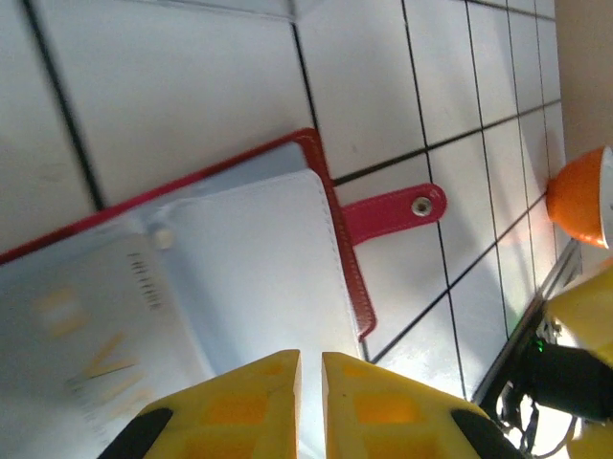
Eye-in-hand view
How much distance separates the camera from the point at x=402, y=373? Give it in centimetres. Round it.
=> From where the picture was taken, the point at x=402, y=373 is about 23 cm away.
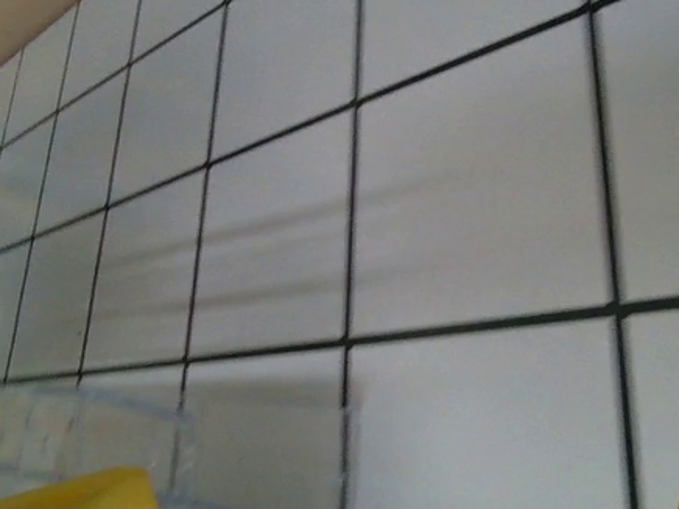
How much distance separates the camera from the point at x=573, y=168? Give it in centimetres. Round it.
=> From where the picture was taken, the point at x=573, y=168 is about 18 cm away.
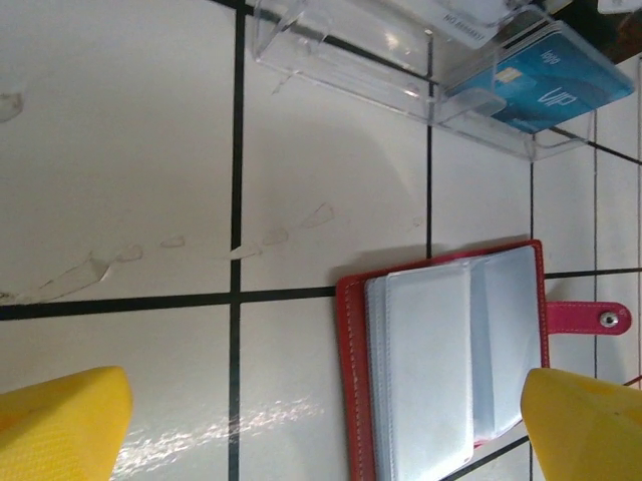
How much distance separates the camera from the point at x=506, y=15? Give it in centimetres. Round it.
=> From where the picture was taken, the point at x=506, y=15 is about 16 cm away.
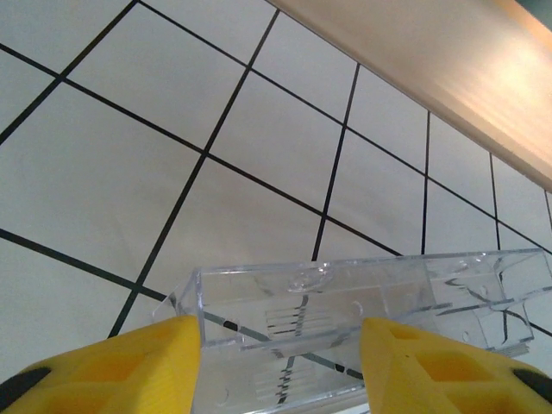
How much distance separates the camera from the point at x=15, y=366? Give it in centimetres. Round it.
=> From where the picture was taken, the point at x=15, y=366 is about 15 cm away.
